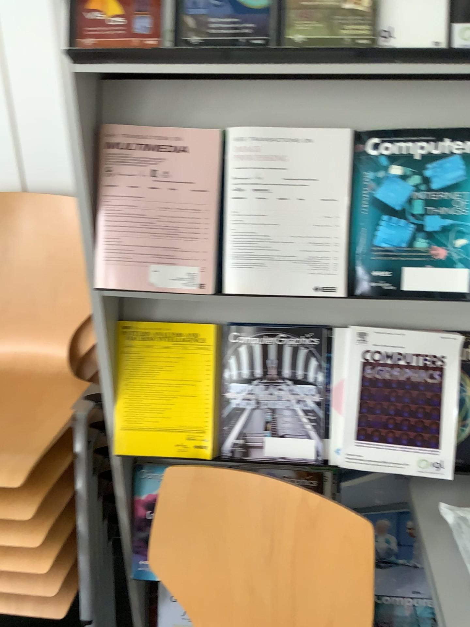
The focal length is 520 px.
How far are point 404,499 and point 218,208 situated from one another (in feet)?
2.56

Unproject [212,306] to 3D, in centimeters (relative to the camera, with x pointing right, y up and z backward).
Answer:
(-4, 0, -106)

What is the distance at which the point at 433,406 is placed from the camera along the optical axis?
1008 millimetres

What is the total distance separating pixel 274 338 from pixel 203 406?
0.20 metres

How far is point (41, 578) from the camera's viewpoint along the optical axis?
3.65 feet

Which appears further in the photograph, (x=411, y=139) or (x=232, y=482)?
(x=232, y=482)

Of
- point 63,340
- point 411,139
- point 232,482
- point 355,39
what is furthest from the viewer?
point 63,340

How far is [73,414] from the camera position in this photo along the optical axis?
1.10 meters

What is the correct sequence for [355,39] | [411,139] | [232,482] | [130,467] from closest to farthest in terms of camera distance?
[355,39]
[411,139]
[232,482]
[130,467]

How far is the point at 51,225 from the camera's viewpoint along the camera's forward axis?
126 centimetres

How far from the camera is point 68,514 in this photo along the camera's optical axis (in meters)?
1.11

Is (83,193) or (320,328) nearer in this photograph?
(83,193)

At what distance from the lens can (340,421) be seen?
1.02 metres

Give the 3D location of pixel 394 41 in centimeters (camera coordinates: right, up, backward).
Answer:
(22, 37, -72)

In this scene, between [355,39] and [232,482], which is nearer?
[355,39]

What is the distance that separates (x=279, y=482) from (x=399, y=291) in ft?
1.36

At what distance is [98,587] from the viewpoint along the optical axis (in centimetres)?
141

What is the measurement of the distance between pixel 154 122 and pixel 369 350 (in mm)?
582

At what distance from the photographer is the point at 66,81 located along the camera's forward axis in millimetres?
1138

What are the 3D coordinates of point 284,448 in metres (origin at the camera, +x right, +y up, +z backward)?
(0.10, -0.28, -1.05)

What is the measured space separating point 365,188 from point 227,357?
0.42 meters

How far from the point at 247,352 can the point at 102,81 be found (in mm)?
559

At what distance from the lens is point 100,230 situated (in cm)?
89
